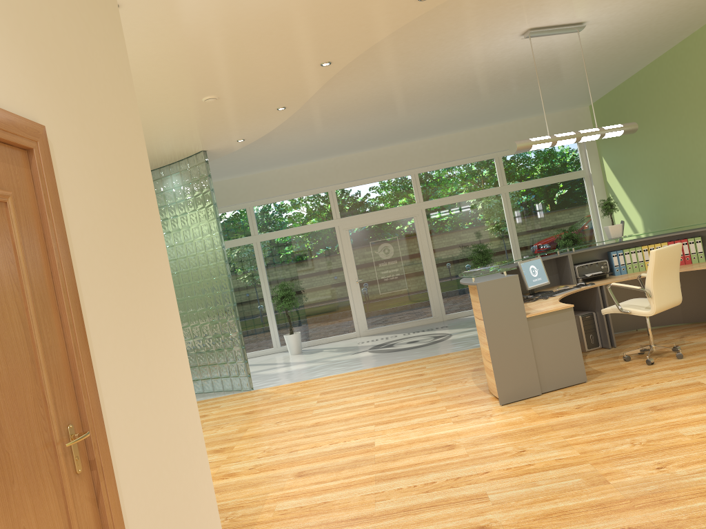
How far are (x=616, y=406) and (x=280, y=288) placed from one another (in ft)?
24.4

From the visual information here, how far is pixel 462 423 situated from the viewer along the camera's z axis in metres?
4.98

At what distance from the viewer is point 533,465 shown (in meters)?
3.80

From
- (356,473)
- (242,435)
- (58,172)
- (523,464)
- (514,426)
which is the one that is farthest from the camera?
(242,435)

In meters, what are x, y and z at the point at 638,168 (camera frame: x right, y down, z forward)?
(4.71, -1.59, 10.10)

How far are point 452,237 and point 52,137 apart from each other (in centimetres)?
1015

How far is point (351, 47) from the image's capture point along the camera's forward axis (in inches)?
215

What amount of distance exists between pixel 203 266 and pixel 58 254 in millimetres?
6750

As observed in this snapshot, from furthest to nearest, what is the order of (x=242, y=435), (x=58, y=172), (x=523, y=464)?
(x=242, y=435) → (x=523, y=464) → (x=58, y=172)

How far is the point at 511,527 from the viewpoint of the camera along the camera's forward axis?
306cm

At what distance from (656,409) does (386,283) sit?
7.70 m

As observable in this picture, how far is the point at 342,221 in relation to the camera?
39.0 feet

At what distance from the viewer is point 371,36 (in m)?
5.31

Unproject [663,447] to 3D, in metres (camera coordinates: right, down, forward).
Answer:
(1.88, 1.11, 3.69)

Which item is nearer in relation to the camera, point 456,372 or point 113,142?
point 113,142

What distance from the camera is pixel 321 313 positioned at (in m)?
12.0

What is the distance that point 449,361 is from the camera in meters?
7.70

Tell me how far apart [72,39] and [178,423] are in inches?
67.4

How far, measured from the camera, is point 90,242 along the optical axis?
7.50 feet

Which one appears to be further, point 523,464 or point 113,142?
point 523,464

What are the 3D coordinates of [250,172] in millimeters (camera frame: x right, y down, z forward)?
(-1940, -1744, 11585)

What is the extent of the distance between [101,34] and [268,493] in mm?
3059

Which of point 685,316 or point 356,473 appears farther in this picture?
point 685,316
